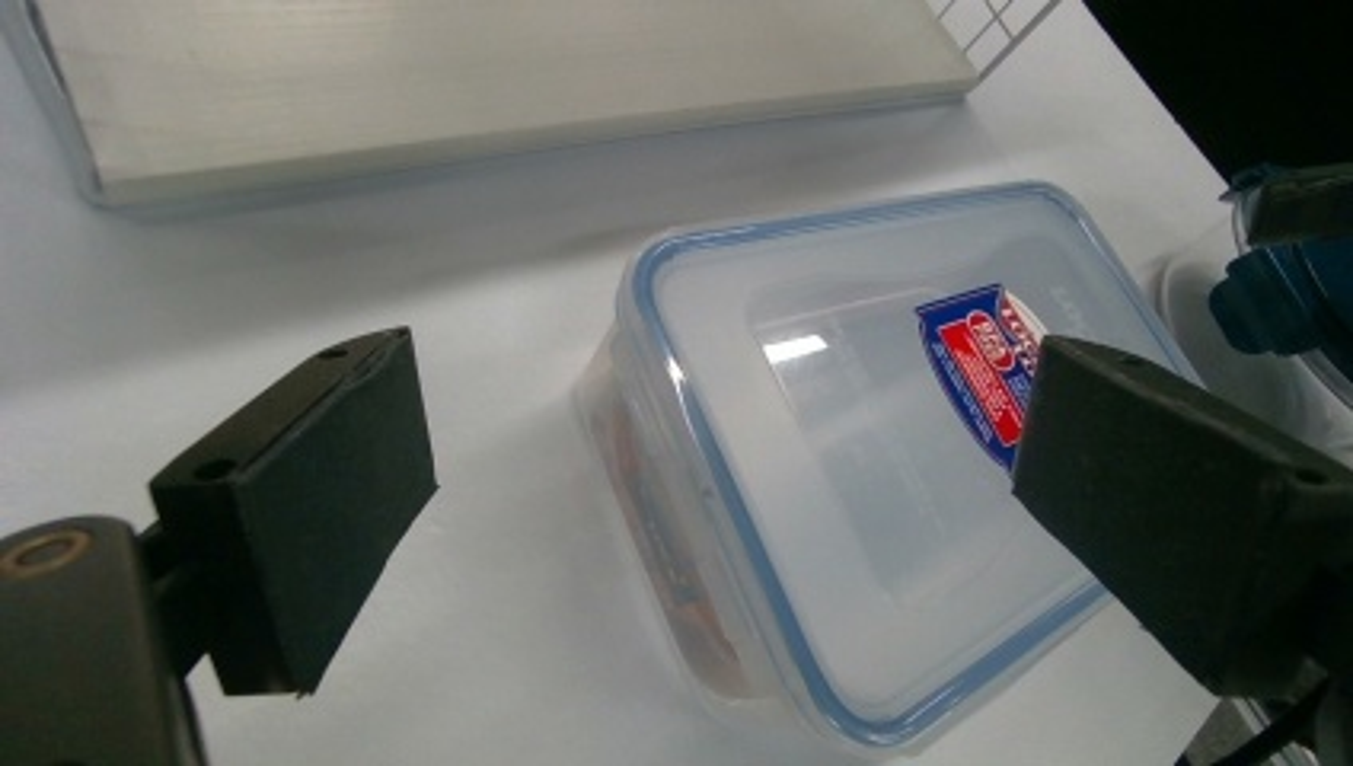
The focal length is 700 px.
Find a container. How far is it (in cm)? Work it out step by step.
Position in the image: (805, 384)
Edges: (813, 215), (1003, 682)
Span in pixels = sqrt((1003 - 813)^2 + (682 - 215)^2) = 504 px
Actual span ≈ 12.2 cm
Depth = focal length * actual span / span in pixels = 700 * 12.2 / 504 = 16.9 cm
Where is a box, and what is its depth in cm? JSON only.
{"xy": [212, 97], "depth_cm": 19.2}
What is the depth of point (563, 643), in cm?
18.3
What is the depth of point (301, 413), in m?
0.07
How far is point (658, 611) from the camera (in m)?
0.20
